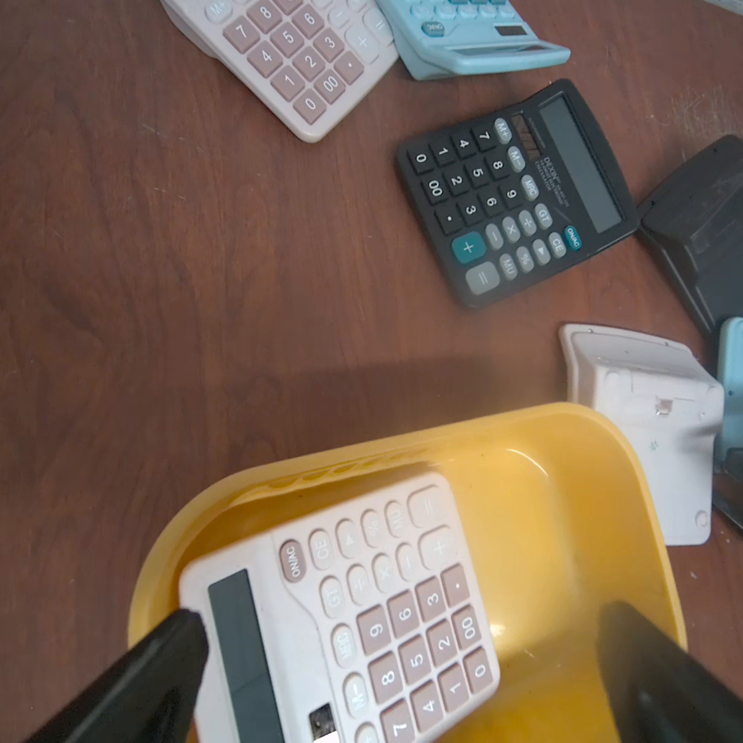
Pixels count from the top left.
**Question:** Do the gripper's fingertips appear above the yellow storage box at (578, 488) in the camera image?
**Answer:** No.

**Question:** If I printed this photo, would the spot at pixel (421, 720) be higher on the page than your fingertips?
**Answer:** No.

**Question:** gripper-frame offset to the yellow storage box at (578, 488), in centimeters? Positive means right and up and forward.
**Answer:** [10.5, -8.0, 13.6]

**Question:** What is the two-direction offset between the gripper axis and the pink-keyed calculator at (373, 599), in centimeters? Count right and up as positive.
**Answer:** [-1.4, -8.1]

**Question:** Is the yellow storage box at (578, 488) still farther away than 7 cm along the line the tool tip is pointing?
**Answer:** Yes.

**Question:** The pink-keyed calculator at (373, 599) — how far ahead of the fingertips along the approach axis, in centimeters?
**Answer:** 6.7

